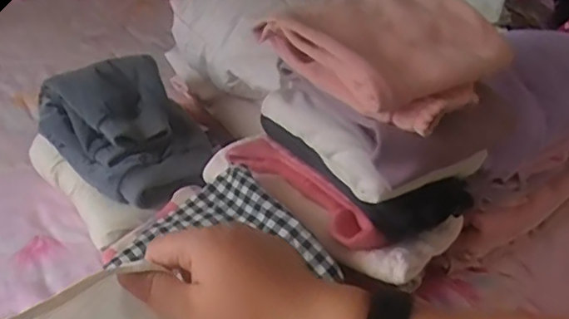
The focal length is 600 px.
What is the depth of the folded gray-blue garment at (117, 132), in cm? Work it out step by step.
Edge pixels: (68, 72), (162, 205)
Actual size ≈ 24.2 cm
Size in the image = √((162 − 68)² + (205 − 72)²) = 163 px
Depth = focal length × actual size / size in the image = 600 × 24.2 / 163 = 89.1 cm
